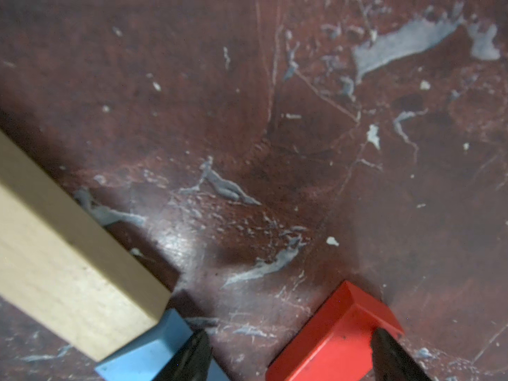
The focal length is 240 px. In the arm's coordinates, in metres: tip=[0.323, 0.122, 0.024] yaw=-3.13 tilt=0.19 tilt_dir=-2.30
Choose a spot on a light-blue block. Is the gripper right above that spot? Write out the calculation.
Light-blue block: at (140, 360)
Going straight down, the gripper lands at: (287, 316)
Gap right in the picture ≈ -0.056 m
Gap up in the picture ≈ 0.000 m
Picture right, in the arm's axes = (cos(yaw), sin(yaw)) = (cos(-3.13), sin(-3.13)) = (-1.000, -0.012)
Picture up, in the arm's axes = (-sin(yaw), cos(yaw)) = (0.012, -1.000)
Move = gap right · picture right + gap up · picture up = -0.056 · (-1.000, -0.012) + 0.000 · (0.012, -1.000) = (0.056, 0.001) m
Target = tip + move = (0.323, 0.122) + (0.056, 0.001) = (0.379, 0.123) m
Length of the move = √(0.056² + 0.001²) = 0.056 m
Lined up (within 0.02 m)? 0.056 ≥ 0.02, so no
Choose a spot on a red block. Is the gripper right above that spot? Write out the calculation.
Red block: at (325, 348)
Going straight down, the gripper lands at: (287, 316)
Gap right in the picture ≈ 0.015 m
Gap up in the picture ≈ -0.005 m
Picture right, in the arm's axes = (cos(yaw), sin(yaw)) = (cos(-3.13), sin(-3.13)) = (-1.000, -0.012)
Picture up, in the arm's axes = (-sin(yaw), cos(yaw)) = (0.012, -1.000)
Move = gap right · picture right + gap up · picture up = 0.015 · (-1.000, -0.012) + (-0.005) · (0.012, -1.000) = (-0.015, 0.005) m
Target = tip + move = (0.323, 0.122) + (-0.015, 0.005) = (0.308, 0.127) m
Length of the move = √((-0.015)² + 0.005²) = 0.016 m
Lined up (within 0.02 m)? 0.016 < 0.02, so yes
